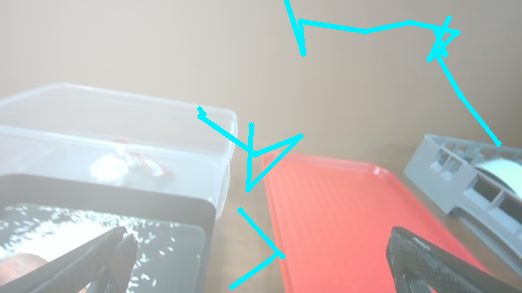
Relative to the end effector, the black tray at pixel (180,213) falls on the left.
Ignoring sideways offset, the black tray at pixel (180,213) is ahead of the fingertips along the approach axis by 201 mm.
